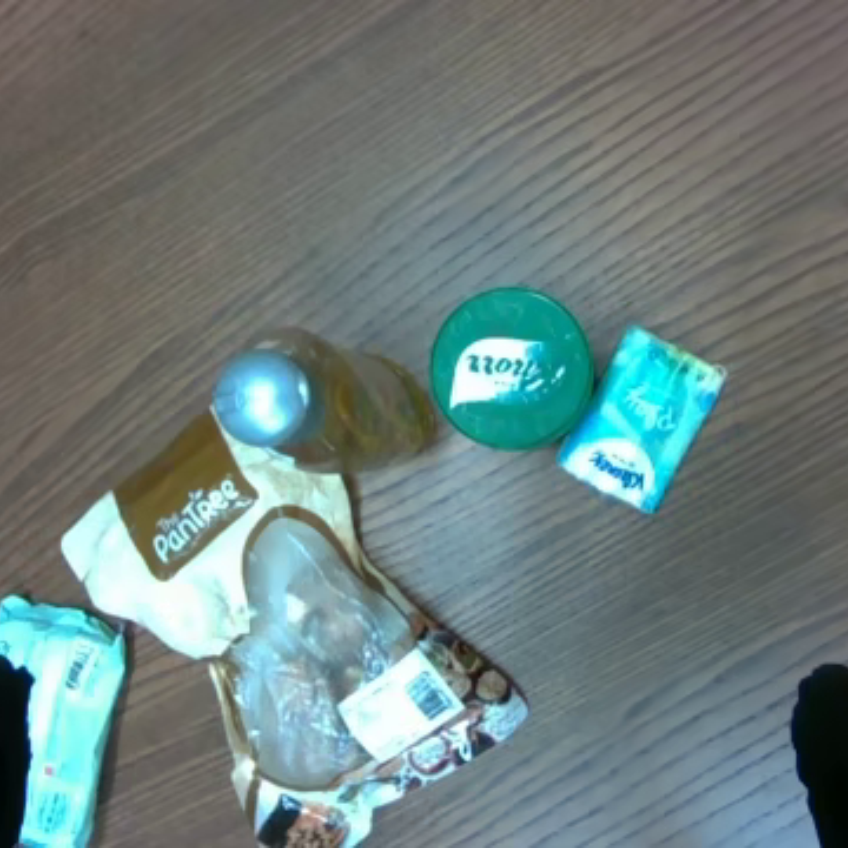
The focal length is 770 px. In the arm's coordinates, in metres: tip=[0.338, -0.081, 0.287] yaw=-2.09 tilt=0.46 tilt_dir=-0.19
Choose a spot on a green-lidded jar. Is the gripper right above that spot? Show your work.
Green-lidded jar: at (514, 368)
Going straight down, the gripper lands at: (526, 493)
Error right in the picture ≈ -0.001 m
Error up in the picture ≈ 0.056 m
Picture right, in the arm's axes = (cos(yaw), sin(yaw)) = (cos(-2.09), sin(-2.09)) = (-0.496, -0.868)
Picture up, in the arm's axes = (-sin(yaw), cos(yaw)) = (0.868, -0.496)
Move = error right * picture right + error up * picture up = -0.001 * (-0.496, -0.868) + 0.056 * (0.868, -0.496) = (0.049, -0.027) m
Goal = tip + move = (0.338, -0.081) + (0.049, -0.027) = (0.387, -0.108) m
Length of the move = sqrt(0.049^2 + (-0.027)^2) = 0.056 m
Lined up (within 0.02 m)? 0.056 >= 0.02, so no
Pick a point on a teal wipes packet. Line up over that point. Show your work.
Teal wipes packet: at (623, 451)
Going straight down, the gripper lands at: (526, 493)
Error right in the picture ≈ 0.045 m
Error up in the picture ≈ 0.022 m
Picture right, in the arm's axes = (cos(yaw), sin(yaw)) = (cos(-2.09), sin(-2.09)) = (-0.496, -0.868)
Picture up, in the arm's axes = (-sin(yaw), cos(yaw)) = (0.868, -0.496)
Move = error right * picture right + error up * picture up = 0.045 * (-0.496, -0.868) + 0.022 * (0.868, -0.496) = (-0.003, -0.050) m
Goal = tip + move = (0.338, -0.081) + (-0.003, -0.050) = (0.335, -0.131) m
Length of the move = sqrt((-0.003)^2 + (-0.050)^2) = 0.050 m
Lined up to begin with (within 0.02 m)? 0.050 >= 0.02, so no
